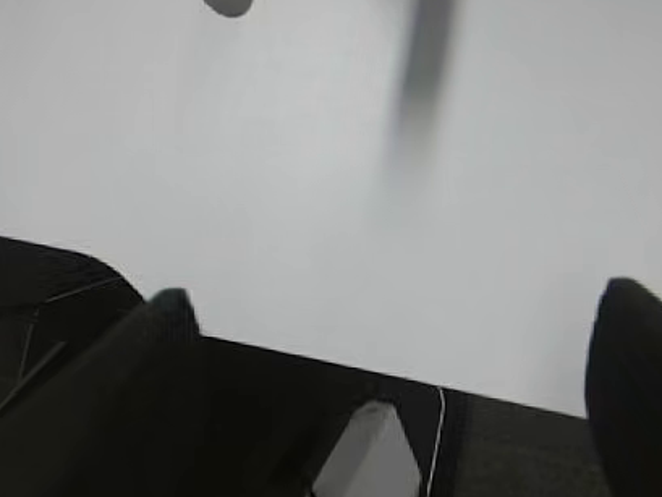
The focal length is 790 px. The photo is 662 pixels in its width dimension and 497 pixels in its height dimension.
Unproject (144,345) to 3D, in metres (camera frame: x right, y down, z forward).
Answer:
(-0.022, 0.011, 0.099)

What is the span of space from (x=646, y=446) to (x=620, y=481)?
0.037 feet

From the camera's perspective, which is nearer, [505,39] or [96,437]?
[96,437]

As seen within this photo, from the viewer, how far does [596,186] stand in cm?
32.0

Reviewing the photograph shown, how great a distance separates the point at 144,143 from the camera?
36.2 centimetres

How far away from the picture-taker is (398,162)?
1.109 feet

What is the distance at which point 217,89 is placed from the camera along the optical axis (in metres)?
0.354

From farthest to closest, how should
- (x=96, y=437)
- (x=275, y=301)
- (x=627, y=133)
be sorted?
(x=275, y=301)
(x=627, y=133)
(x=96, y=437)

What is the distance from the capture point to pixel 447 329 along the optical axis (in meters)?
0.336

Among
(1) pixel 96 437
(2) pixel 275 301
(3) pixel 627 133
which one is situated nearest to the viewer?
(1) pixel 96 437

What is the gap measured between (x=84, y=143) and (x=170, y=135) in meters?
0.040

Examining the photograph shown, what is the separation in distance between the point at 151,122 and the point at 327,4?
0.311 ft

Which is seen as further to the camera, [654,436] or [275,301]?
[275,301]

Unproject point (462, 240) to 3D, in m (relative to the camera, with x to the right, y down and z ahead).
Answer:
(0.055, -0.003, 0.333)

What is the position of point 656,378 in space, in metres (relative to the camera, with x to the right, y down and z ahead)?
(0.038, 0.015, 0.091)

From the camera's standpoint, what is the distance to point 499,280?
331 millimetres

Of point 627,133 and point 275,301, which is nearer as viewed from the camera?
point 627,133

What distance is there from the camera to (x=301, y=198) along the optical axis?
1.142ft

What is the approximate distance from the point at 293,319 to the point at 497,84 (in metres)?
0.134

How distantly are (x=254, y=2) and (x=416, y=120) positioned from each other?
0.090 meters

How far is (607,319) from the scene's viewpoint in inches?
4.23

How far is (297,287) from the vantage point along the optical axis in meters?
0.350
